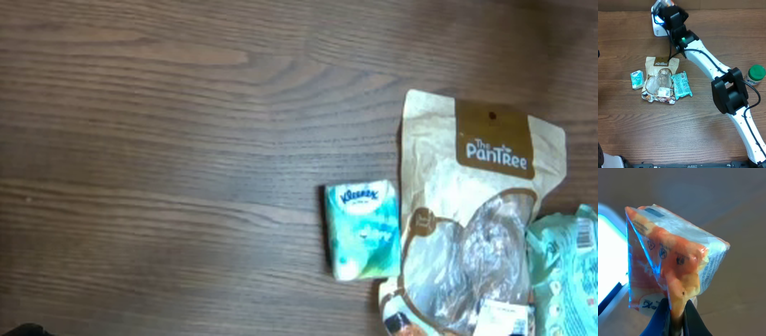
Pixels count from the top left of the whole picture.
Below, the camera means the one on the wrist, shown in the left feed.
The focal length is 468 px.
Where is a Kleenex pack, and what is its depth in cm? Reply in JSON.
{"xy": [360, 228], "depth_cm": 36.0}
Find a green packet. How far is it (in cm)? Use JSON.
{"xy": [571, 280], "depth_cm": 39.3}
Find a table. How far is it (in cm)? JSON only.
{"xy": [158, 99], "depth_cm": 37.0}
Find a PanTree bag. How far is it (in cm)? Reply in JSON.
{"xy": [488, 174], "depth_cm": 37.6}
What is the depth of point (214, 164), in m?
0.38
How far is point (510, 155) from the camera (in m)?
0.38
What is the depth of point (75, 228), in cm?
35.8
